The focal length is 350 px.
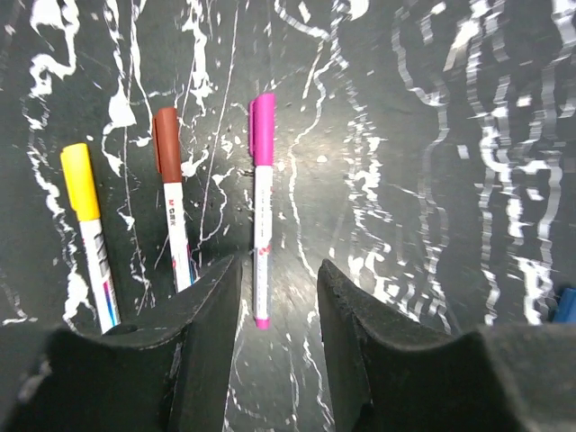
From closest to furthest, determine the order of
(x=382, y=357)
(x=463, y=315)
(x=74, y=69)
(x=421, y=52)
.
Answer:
(x=382, y=357), (x=74, y=69), (x=421, y=52), (x=463, y=315)

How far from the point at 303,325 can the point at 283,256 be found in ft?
0.163

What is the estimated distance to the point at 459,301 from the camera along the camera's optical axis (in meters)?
0.256

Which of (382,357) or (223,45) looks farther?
(223,45)

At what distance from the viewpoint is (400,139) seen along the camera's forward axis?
233 mm

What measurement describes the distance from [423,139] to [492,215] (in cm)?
7.9

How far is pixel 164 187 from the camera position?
0.209 metres

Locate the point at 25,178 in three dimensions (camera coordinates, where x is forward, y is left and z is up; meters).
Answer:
(0.194, 0.142, 0.022)

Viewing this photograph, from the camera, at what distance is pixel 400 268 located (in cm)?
24.4

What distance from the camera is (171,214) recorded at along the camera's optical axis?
0.659ft

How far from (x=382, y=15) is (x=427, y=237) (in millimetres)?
148

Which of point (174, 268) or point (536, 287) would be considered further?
point (536, 287)

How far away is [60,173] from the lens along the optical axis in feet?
0.647

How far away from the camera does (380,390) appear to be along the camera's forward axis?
6.4 cm

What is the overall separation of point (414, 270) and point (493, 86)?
139 millimetres

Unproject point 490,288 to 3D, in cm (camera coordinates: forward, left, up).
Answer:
(26.0, -15.5, -5.2)

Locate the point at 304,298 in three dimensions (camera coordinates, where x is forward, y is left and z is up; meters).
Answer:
(0.233, -0.015, -0.053)

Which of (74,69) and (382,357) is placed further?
(74,69)

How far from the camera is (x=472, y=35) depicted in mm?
234

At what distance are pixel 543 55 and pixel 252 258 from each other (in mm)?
248

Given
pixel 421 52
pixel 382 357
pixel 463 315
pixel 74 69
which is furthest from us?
pixel 463 315

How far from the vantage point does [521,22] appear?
240 mm
